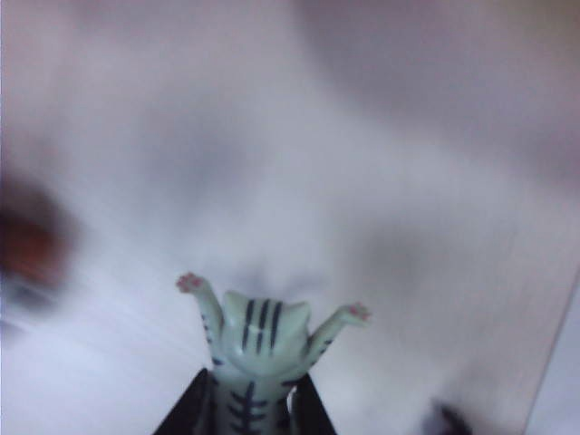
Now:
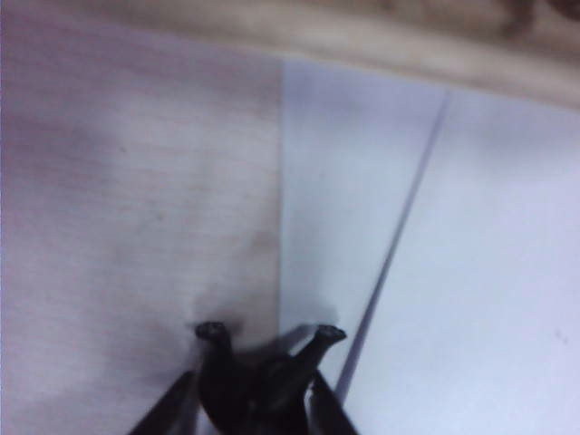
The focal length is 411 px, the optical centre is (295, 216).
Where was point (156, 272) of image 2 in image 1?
[502, 340]
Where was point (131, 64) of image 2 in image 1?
[529, 167]
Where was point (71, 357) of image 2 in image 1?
[408, 393]
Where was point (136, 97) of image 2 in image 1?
[526, 192]
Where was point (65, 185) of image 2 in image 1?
[447, 252]
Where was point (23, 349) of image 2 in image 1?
[372, 374]
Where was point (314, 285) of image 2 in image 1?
out of view
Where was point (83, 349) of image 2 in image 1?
[420, 389]
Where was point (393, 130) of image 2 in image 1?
out of view
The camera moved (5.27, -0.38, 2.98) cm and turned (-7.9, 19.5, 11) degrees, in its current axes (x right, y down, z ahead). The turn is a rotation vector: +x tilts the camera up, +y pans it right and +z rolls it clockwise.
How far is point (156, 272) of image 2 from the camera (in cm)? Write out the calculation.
Same point in image 1: (502, 340)
Lens distortion: small
With the camera's turn undone = (502, 340) rotated by (7.9, -19.5, -11) degrees = (357, 247)
Disparity in x = 357 − 156 = 201 px
Pixels from centre = 357 − 295 = 62 px
Depth = (focal length × move right − pixels from centre × move ahead) / disparity = (411 × 5.27 − 62 × 2.98) / 201 = (2165.97 − 184.76) / 201 = 1981.21 / 201 = 9.9 cm
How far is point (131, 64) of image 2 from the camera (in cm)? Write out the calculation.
Same point in image 1: (529, 167)
Lens distortion: small
With the camera's turn undone = (529, 167) rotated by (7.9, -19.5, -11) degrees = (356, 89)
Disparity in x = 356 − 131 = 225 px
Pixels from centre = 356 − 295 = 61 px
Depth = (focal length × move right − pixels from centre × move ahead) / disparity = (411 × 5.27 − 61 × 2.98) / 225 = (2165.97 − 181.78) / 225 = 1984.19 / 225 = 8.8 cm
